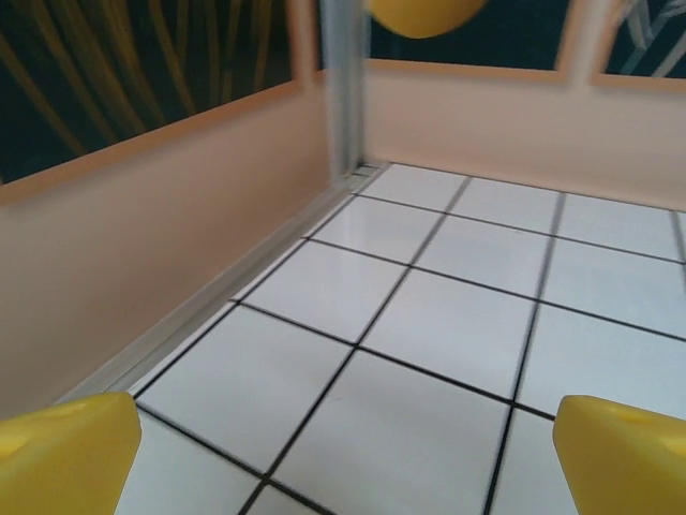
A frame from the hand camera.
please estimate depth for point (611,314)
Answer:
Looking through the camera, point (611,314) is about 0.295 m away.
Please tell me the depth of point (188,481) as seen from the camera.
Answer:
Point (188,481) appears at a camera distance of 0.208 m.
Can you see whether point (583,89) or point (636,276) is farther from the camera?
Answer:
Out of point (583,89) and point (636,276), the one further from the camera is point (583,89).
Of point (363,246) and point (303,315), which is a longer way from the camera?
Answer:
Of point (363,246) and point (303,315), the camera is farther from point (363,246).
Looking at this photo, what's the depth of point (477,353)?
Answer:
The camera depth at point (477,353) is 0.271 m.
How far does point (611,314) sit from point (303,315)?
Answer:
Measured in 3D, the distance from point (303,315) to point (611,314) is 0.217 m.
